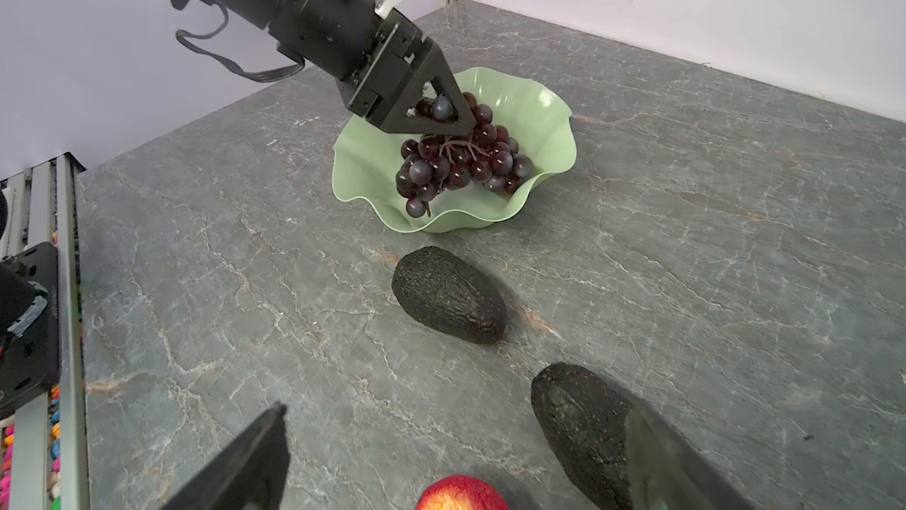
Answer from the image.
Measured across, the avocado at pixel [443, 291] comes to 5 centimetres.
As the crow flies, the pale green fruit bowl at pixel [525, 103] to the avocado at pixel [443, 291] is 22 centimetres.
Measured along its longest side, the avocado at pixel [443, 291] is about 9 centimetres.
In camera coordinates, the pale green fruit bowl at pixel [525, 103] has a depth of 41 centimetres.
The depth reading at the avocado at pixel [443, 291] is 27 centimetres.
